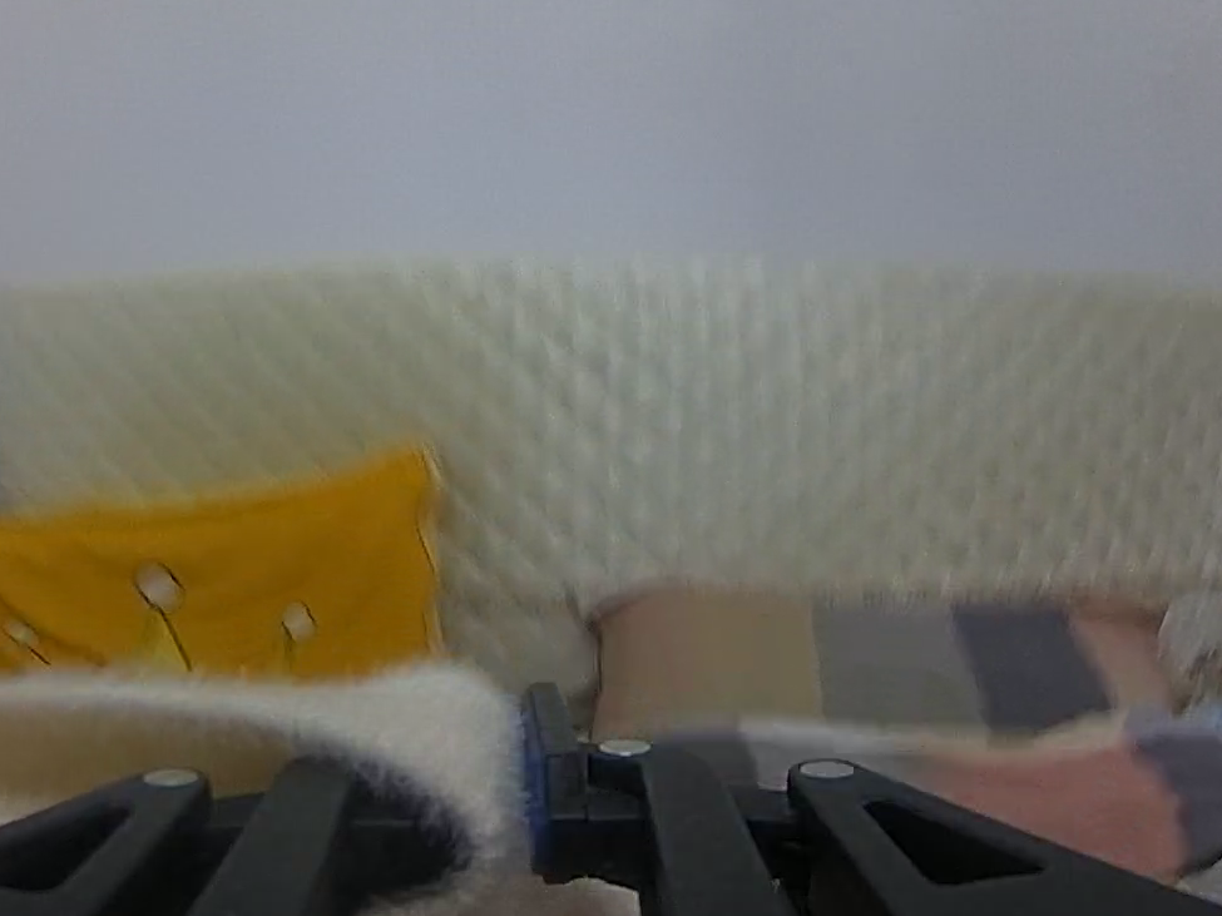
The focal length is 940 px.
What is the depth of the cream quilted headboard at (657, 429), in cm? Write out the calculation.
Actual size ≈ 32.1 cm
Edges: (656, 268), (658, 577)
Size in the image = √((658 − 656)² + (577 − 268)²) = 309 px
Distance = focal length × actual size ÷ size in the image = 940 × 32.1 ÷ 309 = 97.7 cm
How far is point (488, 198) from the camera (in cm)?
100.4
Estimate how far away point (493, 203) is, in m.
1.004
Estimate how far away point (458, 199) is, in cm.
100.8
